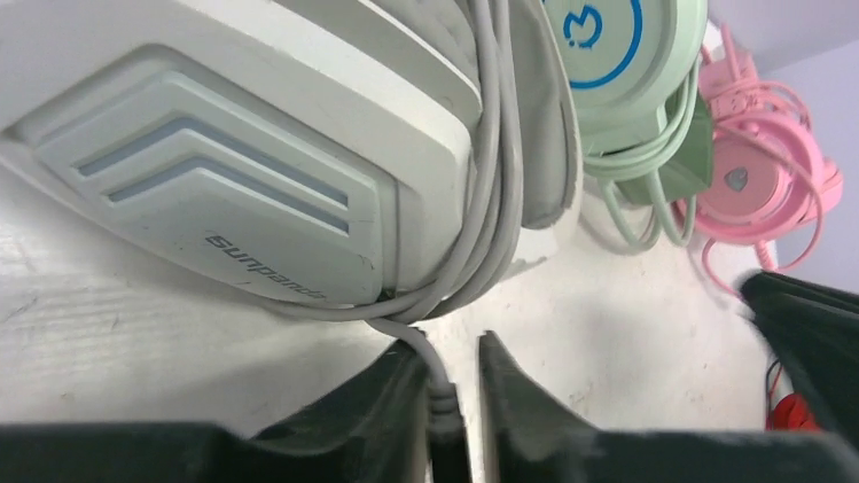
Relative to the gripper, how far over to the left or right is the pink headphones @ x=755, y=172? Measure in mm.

Right: 213 millimeters.

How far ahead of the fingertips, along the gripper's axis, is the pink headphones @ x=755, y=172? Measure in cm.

21.2 centimeters.

